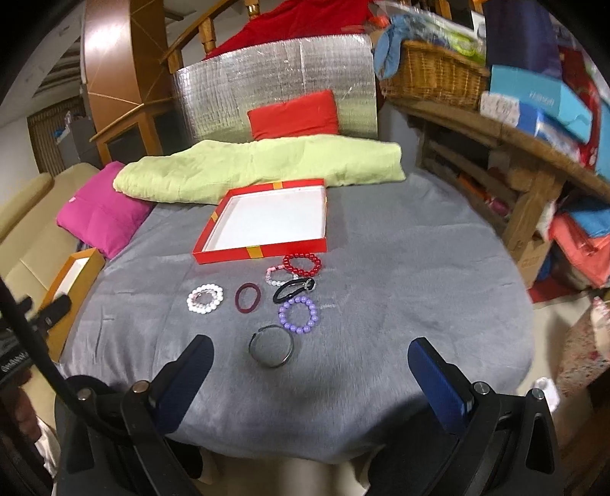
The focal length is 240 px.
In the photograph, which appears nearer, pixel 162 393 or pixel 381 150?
pixel 162 393

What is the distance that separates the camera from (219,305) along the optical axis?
1.132 feet

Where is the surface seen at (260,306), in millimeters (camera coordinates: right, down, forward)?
(-72, 55, 336)

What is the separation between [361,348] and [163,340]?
0.300 meters

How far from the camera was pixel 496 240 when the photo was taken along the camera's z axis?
1.314 ft

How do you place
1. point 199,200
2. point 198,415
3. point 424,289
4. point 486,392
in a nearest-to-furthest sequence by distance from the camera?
point 486,392 → point 198,415 → point 424,289 → point 199,200

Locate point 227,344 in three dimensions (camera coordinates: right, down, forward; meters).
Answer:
(-0.113, 0.104, 0.297)

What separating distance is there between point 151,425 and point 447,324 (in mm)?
335

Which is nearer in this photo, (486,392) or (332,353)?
(486,392)

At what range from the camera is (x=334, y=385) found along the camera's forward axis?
9.78 inches

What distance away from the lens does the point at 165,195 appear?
1.857ft

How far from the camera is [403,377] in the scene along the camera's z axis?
242 millimetres

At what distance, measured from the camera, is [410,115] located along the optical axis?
0.899 meters

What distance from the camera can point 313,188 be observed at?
0.583 metres

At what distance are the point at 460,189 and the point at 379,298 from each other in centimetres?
85.5

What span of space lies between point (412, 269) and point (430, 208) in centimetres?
22.5

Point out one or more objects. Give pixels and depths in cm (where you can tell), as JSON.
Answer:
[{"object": "thin metal bangle", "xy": [272, 346]}, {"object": "shallow red cardboard tray", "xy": [244, 252], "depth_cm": 40.4}]

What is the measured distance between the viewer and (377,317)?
0.986 ft
